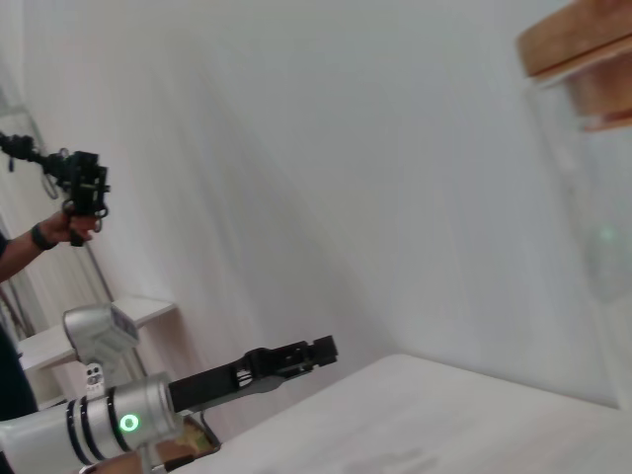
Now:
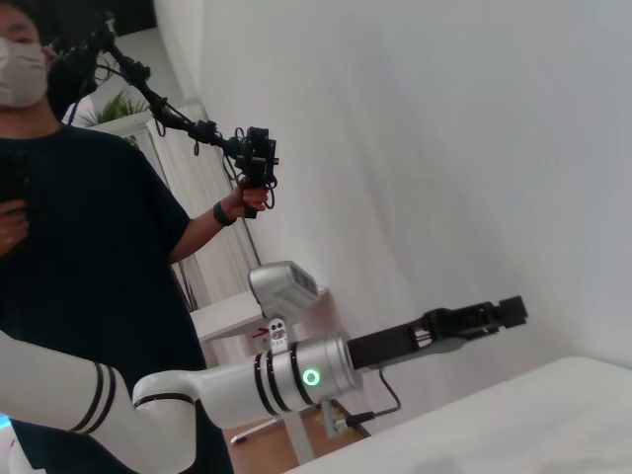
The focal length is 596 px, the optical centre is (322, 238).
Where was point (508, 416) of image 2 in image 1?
[338, 416]
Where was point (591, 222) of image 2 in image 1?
[402, 229]
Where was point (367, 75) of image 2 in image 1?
[198, 87]
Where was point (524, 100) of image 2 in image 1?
[341, 116]
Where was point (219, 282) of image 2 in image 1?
[58, 304]
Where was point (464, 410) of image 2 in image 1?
[299, 415]
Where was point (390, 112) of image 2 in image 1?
[223, 124]
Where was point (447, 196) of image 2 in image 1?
[281, 207]
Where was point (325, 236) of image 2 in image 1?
[168, 250]
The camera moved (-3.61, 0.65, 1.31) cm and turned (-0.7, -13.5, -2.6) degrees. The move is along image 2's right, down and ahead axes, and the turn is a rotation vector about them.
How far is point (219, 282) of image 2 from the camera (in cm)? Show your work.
Same point in image 1: (58, 304)
Lens distortion: small
With the camera's turn undone = (58, 304) rotated by (0.7, 13.5, 2.6) degrees = (211, 284)
Shift in x = 211 - 219 = -8 px, too small to triangulate
Depth by eye ≈ 343.4 cm
